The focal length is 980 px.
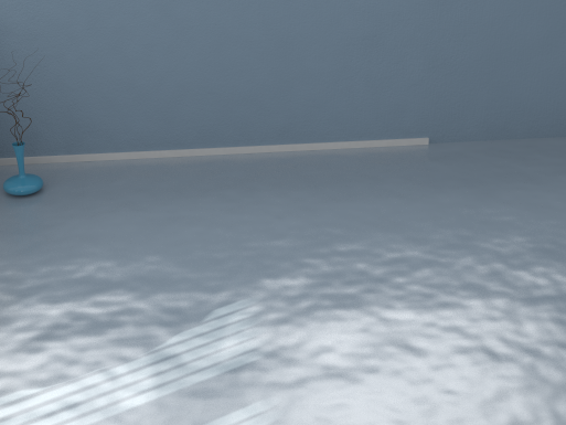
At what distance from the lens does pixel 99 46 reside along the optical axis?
6768mm

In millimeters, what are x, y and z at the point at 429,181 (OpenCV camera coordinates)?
(1021, -215, 6772)

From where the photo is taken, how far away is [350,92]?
713 cm

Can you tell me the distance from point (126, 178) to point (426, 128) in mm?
2259

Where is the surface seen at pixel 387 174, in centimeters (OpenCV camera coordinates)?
(74, -27, 687)

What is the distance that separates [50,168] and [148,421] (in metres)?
3.00

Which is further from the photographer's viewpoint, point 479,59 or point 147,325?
point 479,59

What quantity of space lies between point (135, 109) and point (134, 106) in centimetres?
3

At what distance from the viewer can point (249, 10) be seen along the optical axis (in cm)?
677

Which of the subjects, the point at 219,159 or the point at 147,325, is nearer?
the point at 147,325

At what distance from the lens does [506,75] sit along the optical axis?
7.22m

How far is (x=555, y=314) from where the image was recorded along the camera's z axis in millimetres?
5242

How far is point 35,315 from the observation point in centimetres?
528

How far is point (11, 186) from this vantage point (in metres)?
6.55

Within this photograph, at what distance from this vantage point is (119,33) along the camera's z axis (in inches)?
265

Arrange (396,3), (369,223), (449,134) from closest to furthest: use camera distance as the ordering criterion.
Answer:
(369,223) → (396,3) → (449,134)

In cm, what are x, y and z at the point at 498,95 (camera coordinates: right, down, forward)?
(162, -88, 728)

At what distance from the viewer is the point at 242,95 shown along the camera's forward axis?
705 centimetres

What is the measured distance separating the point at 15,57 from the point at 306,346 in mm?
3135

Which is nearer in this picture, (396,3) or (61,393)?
(61,393)

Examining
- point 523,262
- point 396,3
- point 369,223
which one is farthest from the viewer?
point 396,3

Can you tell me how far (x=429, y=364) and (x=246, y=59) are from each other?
2.95 meters

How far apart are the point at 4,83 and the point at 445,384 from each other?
383 centimetres
